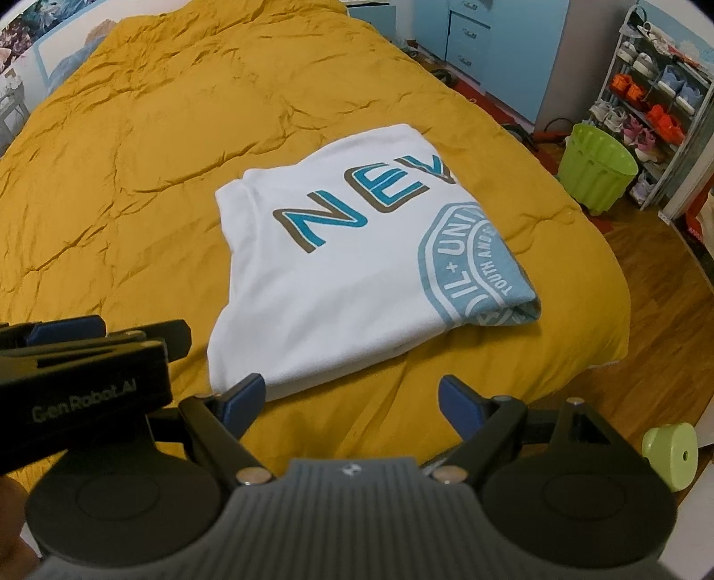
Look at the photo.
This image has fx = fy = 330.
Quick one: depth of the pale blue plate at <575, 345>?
No pale blue plate in this image
